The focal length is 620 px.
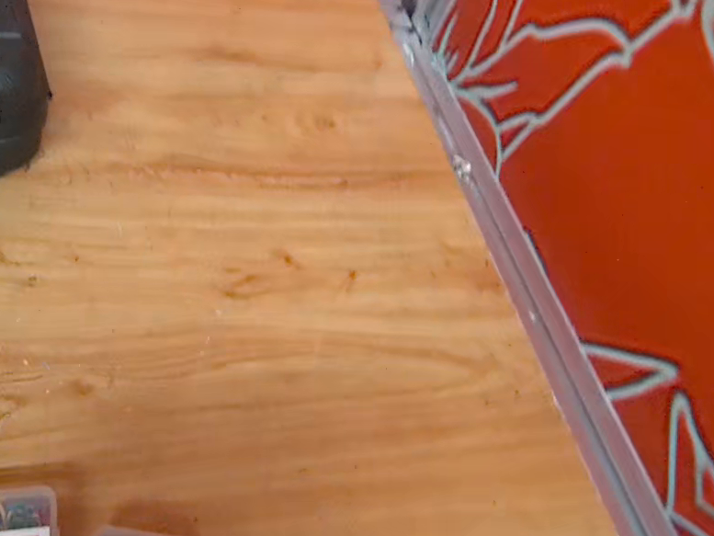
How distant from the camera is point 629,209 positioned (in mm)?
461

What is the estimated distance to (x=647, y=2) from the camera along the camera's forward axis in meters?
0.453

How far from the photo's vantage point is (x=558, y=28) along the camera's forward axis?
0.515m

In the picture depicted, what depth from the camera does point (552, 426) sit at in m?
0.369

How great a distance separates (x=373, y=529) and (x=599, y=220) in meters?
0.281

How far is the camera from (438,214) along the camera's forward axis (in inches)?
17.20

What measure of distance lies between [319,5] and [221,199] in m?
0.231

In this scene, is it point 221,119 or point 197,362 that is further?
point 221,119

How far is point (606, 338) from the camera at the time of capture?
0.475m

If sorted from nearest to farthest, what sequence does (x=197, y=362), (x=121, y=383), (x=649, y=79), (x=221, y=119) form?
(x=121, y=383) → (x=197, y=362) → (x=221, y=119) → (x=649, y=79)

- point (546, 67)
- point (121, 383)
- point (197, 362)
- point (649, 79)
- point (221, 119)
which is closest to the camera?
point (121, 383)

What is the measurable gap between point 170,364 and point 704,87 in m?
0.339

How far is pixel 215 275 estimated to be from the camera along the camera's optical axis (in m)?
0.339

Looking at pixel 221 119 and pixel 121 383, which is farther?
pixel 221 119

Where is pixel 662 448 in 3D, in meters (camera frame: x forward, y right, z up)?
(0.437, 0.183, -0.108)

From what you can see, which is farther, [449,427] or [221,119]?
[221,119]

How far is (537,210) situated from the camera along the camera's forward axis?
530 millimetres

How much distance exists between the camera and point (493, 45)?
57.6 cm

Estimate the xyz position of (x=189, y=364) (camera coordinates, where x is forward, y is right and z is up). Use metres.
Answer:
(0.302, -0.086, -0.046)

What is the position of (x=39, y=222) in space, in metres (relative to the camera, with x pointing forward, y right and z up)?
(0.314, -0.175, 0.025)

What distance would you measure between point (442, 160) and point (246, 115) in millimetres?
143

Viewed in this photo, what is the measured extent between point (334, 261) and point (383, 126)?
0.432 feet

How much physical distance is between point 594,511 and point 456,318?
117 millimetres
